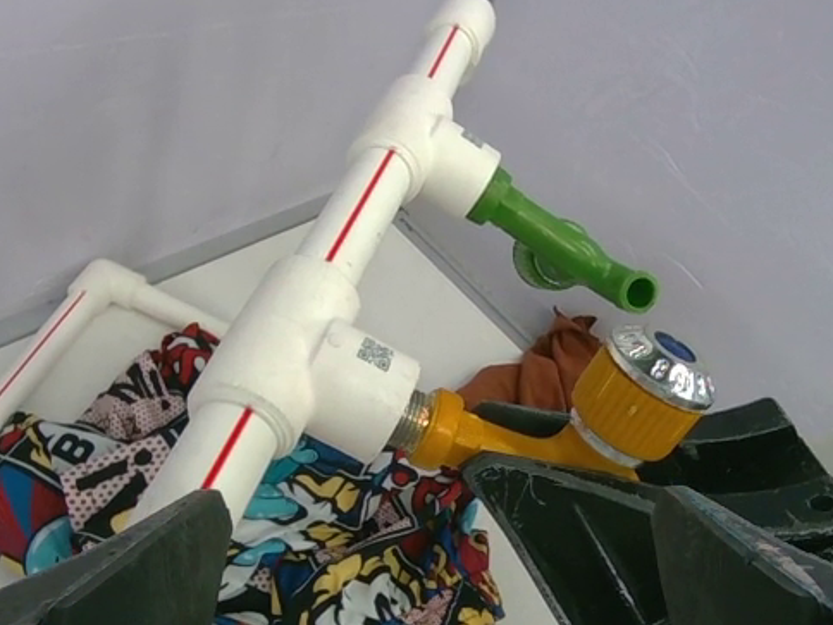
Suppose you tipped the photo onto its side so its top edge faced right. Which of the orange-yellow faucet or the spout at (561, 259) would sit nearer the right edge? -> The spout
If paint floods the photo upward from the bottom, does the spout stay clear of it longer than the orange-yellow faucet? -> Yes
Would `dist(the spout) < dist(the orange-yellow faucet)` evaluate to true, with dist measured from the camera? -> No
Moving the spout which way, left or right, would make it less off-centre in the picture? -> Left
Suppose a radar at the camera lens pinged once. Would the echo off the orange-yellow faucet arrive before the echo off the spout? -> Yes
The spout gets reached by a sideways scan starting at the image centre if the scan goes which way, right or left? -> Right
